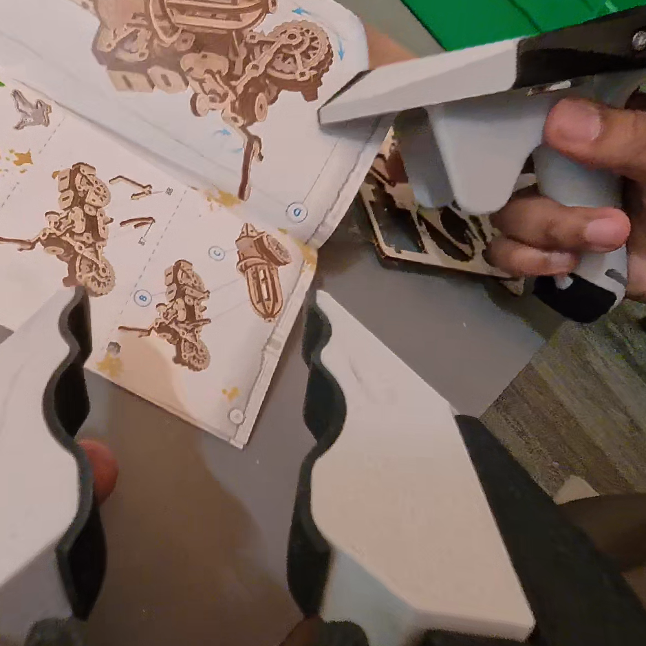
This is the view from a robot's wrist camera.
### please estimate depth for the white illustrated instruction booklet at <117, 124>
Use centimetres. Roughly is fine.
About 20 centimetres.

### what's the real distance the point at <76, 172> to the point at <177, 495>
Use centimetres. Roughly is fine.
About 12 centimetres.

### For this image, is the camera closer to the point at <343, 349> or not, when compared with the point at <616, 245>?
Yes.

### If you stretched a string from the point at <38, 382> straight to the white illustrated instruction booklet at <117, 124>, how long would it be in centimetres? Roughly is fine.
About 14 centimetres.

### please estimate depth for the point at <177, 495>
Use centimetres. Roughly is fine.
About 16 centimetres.

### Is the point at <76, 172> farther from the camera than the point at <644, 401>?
No.

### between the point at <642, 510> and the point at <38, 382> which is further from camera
The point at <642, 510>.

